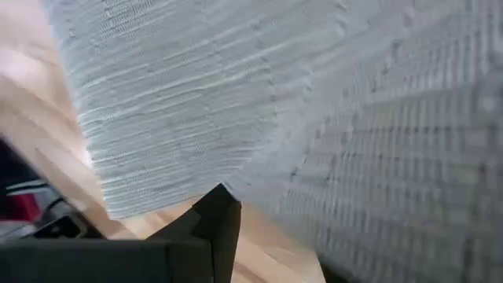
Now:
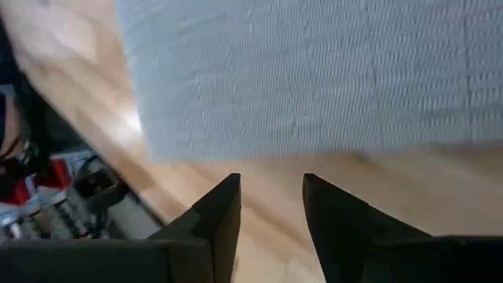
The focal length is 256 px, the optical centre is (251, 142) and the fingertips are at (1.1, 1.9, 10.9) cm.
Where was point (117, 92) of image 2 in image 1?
[75, 135]
